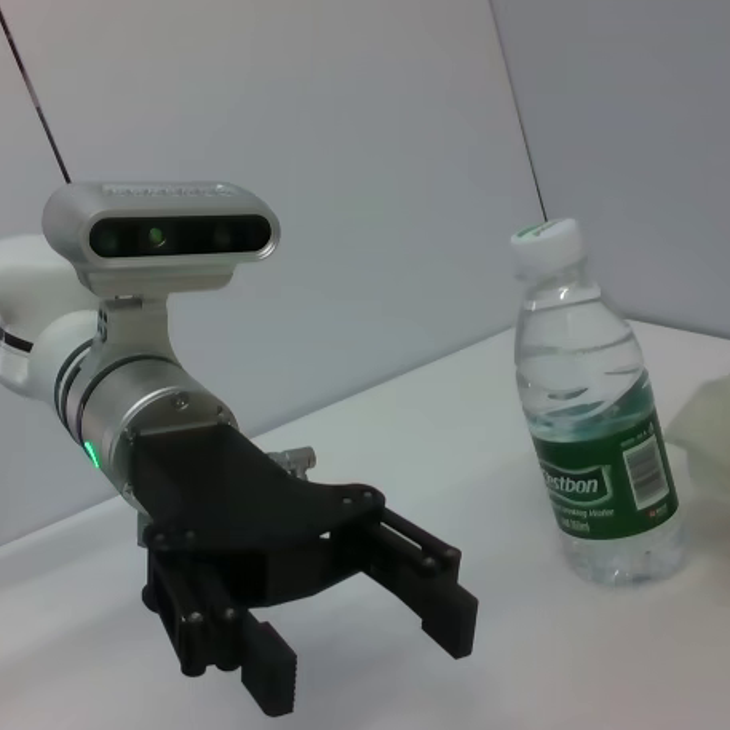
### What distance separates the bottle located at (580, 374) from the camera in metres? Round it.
around 0.44 m

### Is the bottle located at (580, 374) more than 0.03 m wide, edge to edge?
yes

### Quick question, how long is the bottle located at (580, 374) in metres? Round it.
around 0.18 m

